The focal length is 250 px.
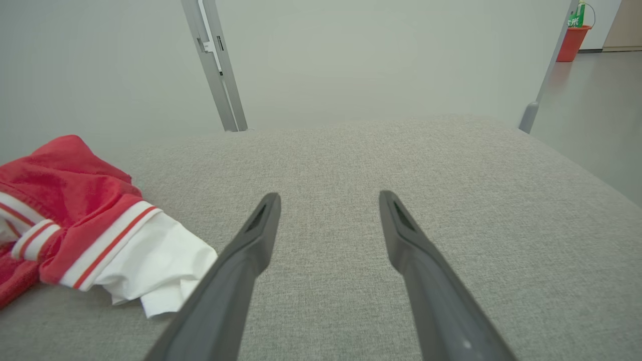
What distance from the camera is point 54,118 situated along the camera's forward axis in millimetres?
730

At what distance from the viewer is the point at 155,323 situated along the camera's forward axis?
175 mm

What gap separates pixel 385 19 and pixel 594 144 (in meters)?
1.269

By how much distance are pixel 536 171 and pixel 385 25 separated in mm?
556

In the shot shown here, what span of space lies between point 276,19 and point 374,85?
1.086 ft

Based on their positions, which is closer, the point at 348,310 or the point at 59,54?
the point at 348,310

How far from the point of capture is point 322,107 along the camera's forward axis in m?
0.777

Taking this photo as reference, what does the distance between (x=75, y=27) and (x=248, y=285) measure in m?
0.918

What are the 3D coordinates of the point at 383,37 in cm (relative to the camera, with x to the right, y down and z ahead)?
(17.6, -39.6, 67.6)

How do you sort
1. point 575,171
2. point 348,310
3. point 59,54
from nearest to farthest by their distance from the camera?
point 348,310 < point 575,171 < point 59,54

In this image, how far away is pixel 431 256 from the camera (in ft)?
0.238

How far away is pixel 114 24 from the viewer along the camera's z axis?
60.8 cm

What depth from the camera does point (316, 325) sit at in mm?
169

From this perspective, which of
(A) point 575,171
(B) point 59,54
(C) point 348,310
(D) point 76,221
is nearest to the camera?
(C) point 348,310

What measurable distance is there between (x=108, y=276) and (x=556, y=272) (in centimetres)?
34.2

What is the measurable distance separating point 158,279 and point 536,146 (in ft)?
1.586

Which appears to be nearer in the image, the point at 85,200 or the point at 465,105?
the point at 85,200

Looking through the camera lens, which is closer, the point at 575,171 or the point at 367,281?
the point at 367,281

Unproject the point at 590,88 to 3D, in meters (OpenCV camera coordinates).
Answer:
(2.013, -0.681, 1.721)

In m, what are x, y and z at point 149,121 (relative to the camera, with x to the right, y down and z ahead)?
(-0.534, -0.185, 0.761)

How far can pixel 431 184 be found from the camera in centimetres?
27.6

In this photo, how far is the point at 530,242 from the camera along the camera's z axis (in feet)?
0.682

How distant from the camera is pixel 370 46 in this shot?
2.252ft
